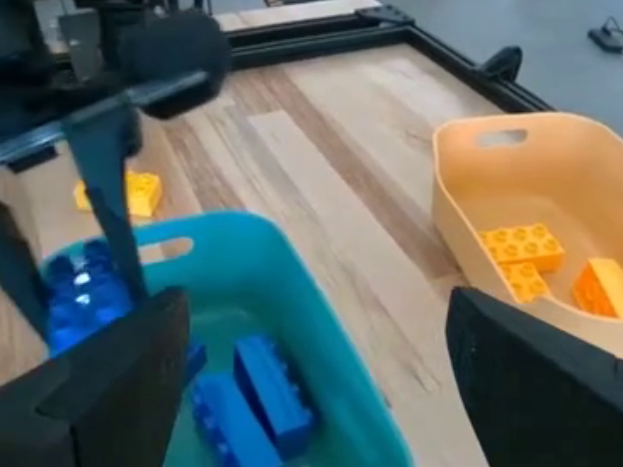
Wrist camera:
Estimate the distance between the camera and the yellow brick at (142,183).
The yellow brick at (142,183) sits about 45.6 centimetres away.
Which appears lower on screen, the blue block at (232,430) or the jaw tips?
The blue block at (232,430) is lower in the picture.
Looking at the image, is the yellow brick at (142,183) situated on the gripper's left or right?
Looks like left.
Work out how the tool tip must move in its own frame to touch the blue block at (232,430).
About 3.0 centimetres left, 14.4 centimetres down and 12.8 centimetres forward.
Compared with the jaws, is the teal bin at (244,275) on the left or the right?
Pretty sure it's left.
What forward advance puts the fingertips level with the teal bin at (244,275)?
Estimated 22.6 centimetres.
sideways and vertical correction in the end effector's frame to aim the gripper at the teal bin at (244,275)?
In gripper coordinates, pointing the fingers straight at the teal bin at (244,275) calls for a shift of 2.7 centimetres left and 10.5 centimetres down.
